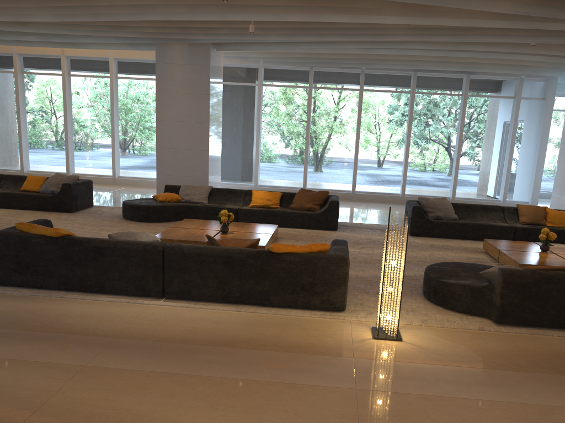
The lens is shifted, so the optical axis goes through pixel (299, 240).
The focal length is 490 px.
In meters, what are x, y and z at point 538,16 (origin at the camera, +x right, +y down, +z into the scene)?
(3.57, -3.33, 7.30)

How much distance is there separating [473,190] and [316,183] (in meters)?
4.38

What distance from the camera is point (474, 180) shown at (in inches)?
536

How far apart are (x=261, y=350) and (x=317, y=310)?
1.07 m

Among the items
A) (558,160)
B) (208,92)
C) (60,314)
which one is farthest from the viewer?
(558,160)

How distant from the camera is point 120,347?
3.94m

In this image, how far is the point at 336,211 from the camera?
29.6ft

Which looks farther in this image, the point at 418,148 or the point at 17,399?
the point at 418,148

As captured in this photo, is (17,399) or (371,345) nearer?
(17,399)

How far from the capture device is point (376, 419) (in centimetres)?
314

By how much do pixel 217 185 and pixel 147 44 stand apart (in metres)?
3.65

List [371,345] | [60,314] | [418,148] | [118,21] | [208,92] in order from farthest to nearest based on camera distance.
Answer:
[418,148] → [208,92] → [118,21] → [60,314] → [371,345]

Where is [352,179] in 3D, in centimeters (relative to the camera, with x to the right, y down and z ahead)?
(149, -168, 1362)

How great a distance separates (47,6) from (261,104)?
232 inches

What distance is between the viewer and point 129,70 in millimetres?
13650

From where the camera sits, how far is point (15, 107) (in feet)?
46.3

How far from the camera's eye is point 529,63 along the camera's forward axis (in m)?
11.8

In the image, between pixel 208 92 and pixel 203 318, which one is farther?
pixel 208 92

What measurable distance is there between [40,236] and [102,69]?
33.7 ft

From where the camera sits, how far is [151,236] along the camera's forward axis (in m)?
5.22

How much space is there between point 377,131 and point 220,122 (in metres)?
4.34

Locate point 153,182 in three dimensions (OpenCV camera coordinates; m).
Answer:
(-4.19, -1.64, 14.05)

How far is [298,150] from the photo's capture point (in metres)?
13.8
